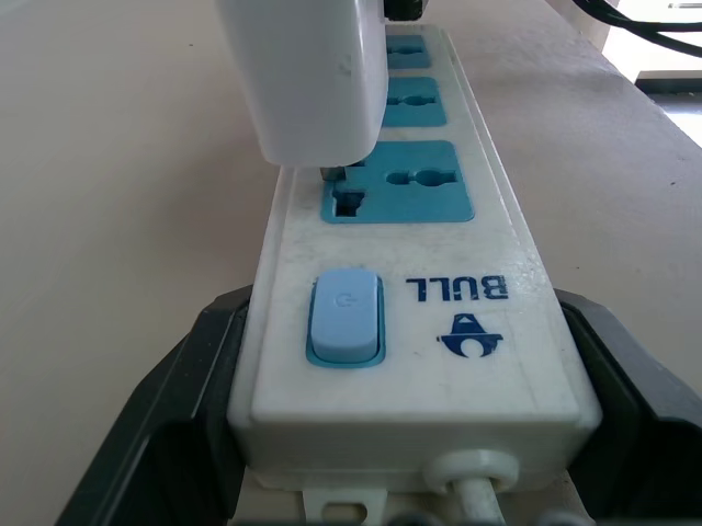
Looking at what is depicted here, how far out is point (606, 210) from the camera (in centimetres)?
14.4

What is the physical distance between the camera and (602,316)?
0.245 feet

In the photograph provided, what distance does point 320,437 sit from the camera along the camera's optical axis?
0.208 feet

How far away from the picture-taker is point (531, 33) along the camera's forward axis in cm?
25.7

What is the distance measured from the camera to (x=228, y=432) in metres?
0.064

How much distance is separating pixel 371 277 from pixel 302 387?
22 millimetres

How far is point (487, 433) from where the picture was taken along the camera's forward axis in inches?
2.51

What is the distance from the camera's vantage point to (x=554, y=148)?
17.2cm

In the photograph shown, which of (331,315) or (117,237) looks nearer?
(331,315)

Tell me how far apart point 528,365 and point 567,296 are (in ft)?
0.074

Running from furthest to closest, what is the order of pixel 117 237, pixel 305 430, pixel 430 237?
1. pixel 117 237
2. pixel 430 237
3. pixel 305 430

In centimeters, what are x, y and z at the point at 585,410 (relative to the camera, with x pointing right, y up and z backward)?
(3.4, -2.1, -6.2)

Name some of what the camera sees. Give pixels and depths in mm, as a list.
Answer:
- pale blue switch (346,318): 70 mm
- charger (314,78): 71 mm

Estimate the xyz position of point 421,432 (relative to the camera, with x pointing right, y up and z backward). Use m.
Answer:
(0.010, -0.025, -0.064)

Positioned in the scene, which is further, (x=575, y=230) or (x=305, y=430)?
(x=575, y=230)

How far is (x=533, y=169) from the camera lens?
0.533 ft

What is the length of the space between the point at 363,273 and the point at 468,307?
0.019 m

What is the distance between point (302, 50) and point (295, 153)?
22 mm
